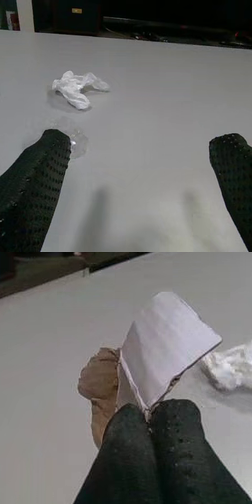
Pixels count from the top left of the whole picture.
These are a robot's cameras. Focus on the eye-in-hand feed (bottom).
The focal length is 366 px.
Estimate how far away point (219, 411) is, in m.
0.306
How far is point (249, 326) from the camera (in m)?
0.426
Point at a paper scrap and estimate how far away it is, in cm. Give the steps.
Position in the image: (161, 347)
Edges: (117, 389), (194, 311)
Span in pixels = sqrt((194 - 117)**2 + (389 - 311)**2) = 110 px
Actual span ~ 3.6 cm
Distance from the camera = focal length * actual span / span in pixels = 366 * 3.6 / 110 = 12.0 cm
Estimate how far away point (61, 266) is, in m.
1.061
